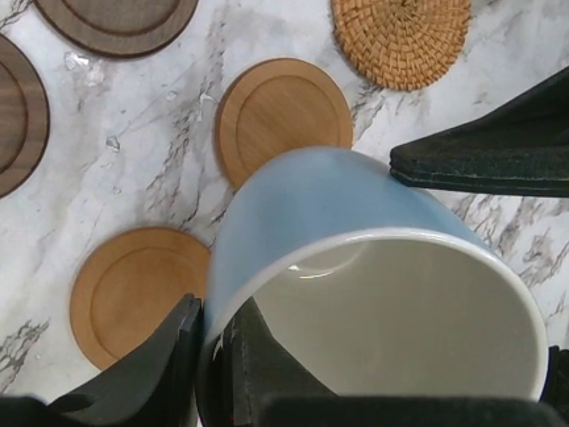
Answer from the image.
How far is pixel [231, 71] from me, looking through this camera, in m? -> approximately 0.298 meters
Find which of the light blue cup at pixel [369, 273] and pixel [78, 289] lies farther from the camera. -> pixel [78, 289]
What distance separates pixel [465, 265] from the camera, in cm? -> approximately 14.4 centimeters
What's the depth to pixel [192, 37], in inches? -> approximately 11.3 inches
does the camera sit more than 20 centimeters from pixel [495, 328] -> nope
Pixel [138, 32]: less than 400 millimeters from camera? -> yep
